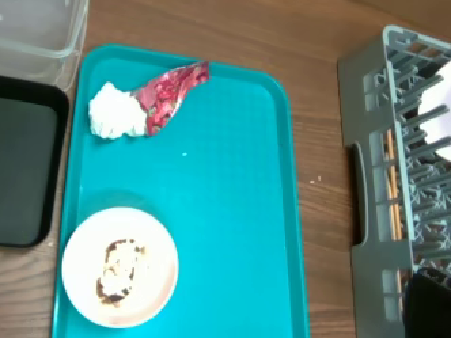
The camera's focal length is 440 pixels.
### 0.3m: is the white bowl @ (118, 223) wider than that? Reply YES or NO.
NO

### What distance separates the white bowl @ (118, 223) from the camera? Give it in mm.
483mm

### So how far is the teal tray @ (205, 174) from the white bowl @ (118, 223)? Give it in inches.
5.7in

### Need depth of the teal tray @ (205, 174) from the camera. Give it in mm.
580mm

